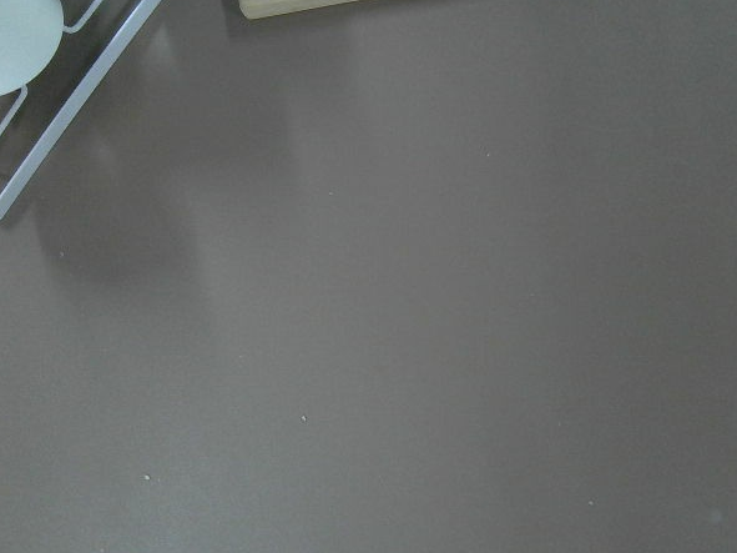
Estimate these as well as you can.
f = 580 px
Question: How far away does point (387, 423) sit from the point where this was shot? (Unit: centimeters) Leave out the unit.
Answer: 36.9

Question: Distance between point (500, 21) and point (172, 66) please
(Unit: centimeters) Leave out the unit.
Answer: 20.5

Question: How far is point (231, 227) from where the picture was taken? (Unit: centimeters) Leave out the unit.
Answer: 36.7

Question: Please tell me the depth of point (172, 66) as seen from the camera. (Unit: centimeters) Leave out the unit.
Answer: 36.4

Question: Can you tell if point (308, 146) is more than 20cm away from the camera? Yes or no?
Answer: yes

